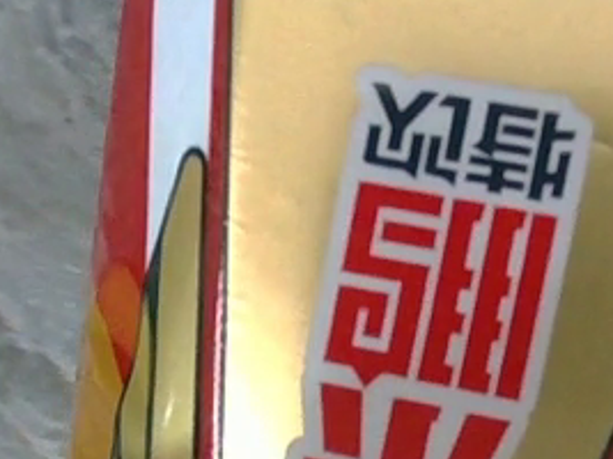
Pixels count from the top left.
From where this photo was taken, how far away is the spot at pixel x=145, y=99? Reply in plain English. The depth of the spot at pixel x=145, y=99 is 6.3 cm.
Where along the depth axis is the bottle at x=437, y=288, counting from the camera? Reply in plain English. Along the camera's viewing axis, the bottle at x=437, y=288 is 5.6 cm out.
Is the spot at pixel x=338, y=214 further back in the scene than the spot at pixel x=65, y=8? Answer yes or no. no
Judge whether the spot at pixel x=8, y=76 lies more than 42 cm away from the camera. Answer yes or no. yes
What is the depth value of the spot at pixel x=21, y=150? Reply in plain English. Looking through the camera, the spot at pixel x=21, y=150 is about 59.2 cm away.
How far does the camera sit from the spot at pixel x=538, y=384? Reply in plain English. Along the camera's viewing axis, the spot at pixel x=538, y=384 is 5.5 cm out.
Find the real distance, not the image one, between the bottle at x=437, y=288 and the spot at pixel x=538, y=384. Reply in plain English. The distance of the bottle at x=437, y=288 from the spot at pixel x=538, y=384 is about 0.9 cm.
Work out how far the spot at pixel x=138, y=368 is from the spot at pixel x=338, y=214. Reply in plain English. The estimated distance from the spot at pixel x=338, y=214 to the spot at pixel x=138, y=368 is 1.8 cm.
